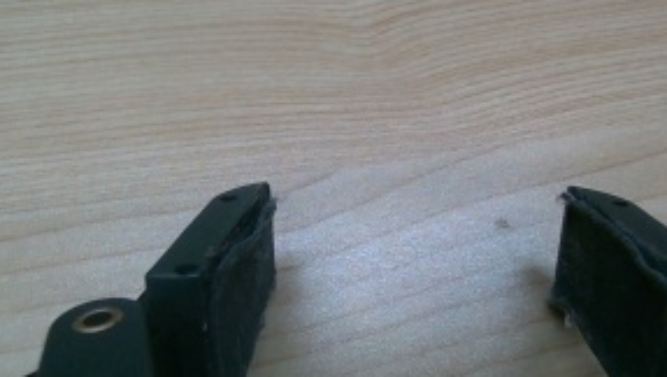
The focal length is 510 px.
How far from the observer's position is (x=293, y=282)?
0.107 meters

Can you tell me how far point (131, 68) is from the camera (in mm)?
141

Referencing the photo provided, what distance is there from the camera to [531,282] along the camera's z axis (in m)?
0.104

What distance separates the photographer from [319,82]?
13.5 centimetres

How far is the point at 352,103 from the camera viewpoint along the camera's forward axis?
131 millimetres

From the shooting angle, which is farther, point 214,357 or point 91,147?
point 91,147

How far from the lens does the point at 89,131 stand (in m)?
0.131

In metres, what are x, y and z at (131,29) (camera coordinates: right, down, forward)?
(-0.058, -0.046, 0.149)

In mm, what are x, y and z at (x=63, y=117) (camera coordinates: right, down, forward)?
(-69, -18, 134)

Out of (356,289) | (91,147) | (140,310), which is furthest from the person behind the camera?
(91,147)

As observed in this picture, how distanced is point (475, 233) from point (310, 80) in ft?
0.196

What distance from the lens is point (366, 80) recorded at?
0.442ft

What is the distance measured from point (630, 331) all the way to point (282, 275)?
2.61 inches

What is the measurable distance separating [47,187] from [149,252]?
0.032 meters

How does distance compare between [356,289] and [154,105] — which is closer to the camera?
[356,289]

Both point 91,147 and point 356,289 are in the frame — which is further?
point 91,147

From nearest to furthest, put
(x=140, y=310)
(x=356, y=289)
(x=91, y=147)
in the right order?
(x=140, y=310)
(x=356, y=289)
(x=91, y=147)

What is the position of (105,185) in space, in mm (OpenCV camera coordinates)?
(-53, -1, 122)

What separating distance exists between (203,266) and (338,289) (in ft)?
0.148

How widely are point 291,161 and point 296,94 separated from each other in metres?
0.021

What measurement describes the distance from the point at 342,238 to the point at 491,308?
3.5cm

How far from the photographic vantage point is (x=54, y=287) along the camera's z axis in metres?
0.110

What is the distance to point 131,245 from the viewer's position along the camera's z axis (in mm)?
114
